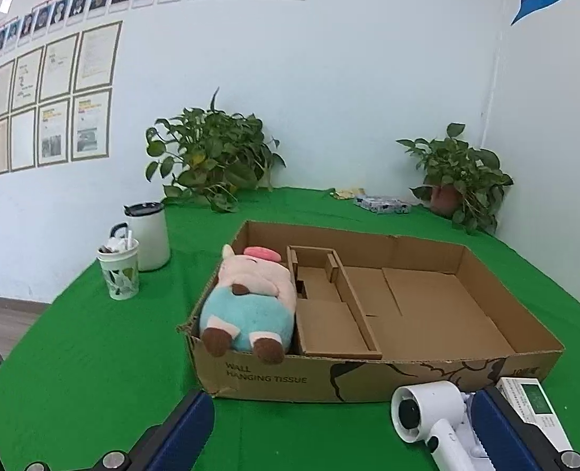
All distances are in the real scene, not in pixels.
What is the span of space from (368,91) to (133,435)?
4.406 feet

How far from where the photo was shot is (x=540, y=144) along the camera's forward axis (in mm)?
854

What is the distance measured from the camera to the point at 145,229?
58.1 cm

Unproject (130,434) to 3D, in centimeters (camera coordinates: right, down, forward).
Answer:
(-17.7, 19.3, 26.6)

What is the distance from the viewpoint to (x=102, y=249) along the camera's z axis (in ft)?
1.62

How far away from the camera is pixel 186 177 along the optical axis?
1.00 metres

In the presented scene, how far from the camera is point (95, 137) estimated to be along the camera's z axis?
1277mm

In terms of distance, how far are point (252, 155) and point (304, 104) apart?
33.1 centimetres

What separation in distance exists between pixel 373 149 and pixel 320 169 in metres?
0.24

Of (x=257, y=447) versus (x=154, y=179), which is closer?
(x=257, y=447)

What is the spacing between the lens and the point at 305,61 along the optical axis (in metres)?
1.20

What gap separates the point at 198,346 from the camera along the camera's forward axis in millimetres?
305

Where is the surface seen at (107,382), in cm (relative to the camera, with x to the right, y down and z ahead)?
(-23.5, 16.5, 33.0)

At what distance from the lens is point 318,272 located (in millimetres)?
550

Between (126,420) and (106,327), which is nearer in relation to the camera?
(126,420)

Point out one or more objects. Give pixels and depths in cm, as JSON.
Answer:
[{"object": "green table", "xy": [75, 353], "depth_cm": 36.9}]

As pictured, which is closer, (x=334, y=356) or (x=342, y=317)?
(x=334, y=356)

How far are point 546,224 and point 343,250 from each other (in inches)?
28.43
